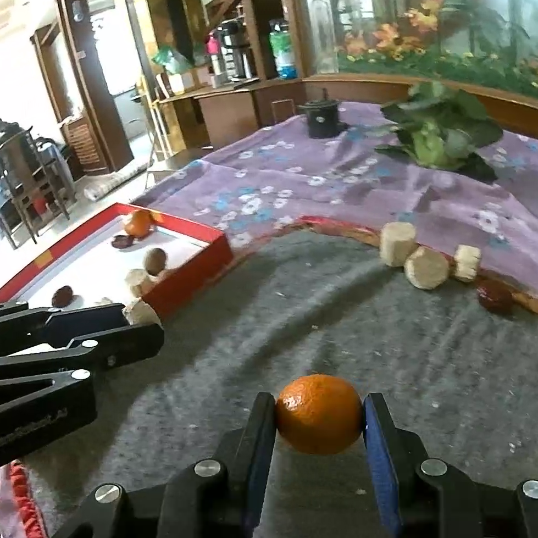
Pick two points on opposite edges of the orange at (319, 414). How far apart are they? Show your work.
Actual span ≈ 2.9 cm
Endpoints: (319, 373), (319, 454)
Span in the image = 454 − 373 = 81 px
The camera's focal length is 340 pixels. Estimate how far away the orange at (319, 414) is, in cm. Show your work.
Distance from the camera = focal length × actual span / span in the image = 340 × 2.9 / 81 = 12.2 cm
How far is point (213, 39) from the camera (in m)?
1.40
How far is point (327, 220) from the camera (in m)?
0.32
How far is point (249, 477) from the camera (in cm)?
7.7
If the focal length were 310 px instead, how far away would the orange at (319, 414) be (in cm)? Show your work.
Distance from the camera = focal length × actual span / span in the image = 310 × 2.9 / 81 = 11.1 cm
